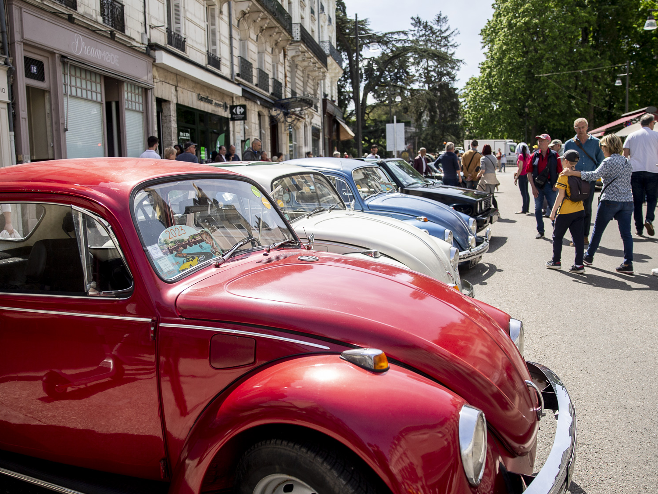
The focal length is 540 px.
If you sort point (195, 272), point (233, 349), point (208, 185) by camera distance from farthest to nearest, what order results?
point (208, 185)
point (195, 272)
point (233, 349)

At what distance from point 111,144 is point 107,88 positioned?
1.41 metres

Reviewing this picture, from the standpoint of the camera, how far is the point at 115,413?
2.30m

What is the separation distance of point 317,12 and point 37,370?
38429mm

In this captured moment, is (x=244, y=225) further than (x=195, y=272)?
Yes

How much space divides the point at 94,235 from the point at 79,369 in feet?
2.01

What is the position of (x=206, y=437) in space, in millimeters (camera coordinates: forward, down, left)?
(2063, 737, 475)

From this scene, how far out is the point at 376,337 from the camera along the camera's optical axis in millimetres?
2131

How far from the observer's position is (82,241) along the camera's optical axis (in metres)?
2.56

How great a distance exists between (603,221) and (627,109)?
33.7 meters

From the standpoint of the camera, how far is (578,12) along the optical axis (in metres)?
36.7

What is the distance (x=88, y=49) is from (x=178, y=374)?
1199cm

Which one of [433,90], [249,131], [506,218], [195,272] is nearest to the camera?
[195,272]

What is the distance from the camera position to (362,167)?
8613 mm

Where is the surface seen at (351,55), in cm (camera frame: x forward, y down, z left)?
(4057, -1441, -166)

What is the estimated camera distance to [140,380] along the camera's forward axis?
2251 mm

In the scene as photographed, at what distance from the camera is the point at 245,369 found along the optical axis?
212 cm

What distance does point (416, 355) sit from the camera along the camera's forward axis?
2.13m

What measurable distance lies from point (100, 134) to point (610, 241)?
11614 mm

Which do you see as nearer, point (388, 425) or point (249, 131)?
point (388, 425)

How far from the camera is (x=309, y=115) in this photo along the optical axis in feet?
112

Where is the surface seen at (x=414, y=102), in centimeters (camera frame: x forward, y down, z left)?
(4275, -1145, -675)
